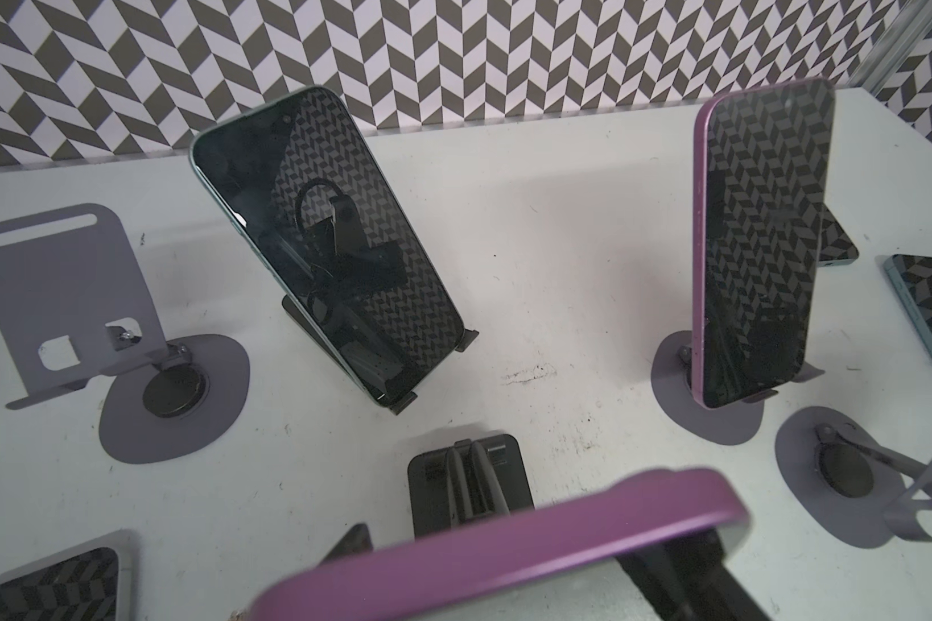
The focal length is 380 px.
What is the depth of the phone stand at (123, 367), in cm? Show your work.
Physical size ≈ 14.1 cm
Opposite edges: (82, 204), (147, 462)
Size in the image = √((147 − 82)² + (462 − 204)²) = 266 px
Depth = focal length × physical size ÷ size in the image = 380 × 14.1 ÷ 266 = 20.1 cm
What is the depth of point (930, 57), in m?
0.509
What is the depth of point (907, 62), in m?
0.529
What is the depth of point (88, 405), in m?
0.245
